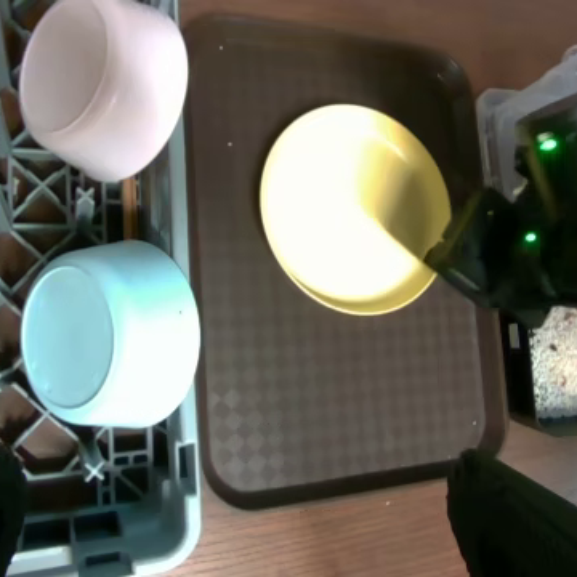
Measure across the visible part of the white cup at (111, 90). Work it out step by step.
Physical size ≈ 10.4 cm
Edges: (20, 90), (185, 90)
Size in pixels = 185 − 20 = 165 px
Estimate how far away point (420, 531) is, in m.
0.459
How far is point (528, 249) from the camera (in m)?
0.337
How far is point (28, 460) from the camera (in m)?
0.357
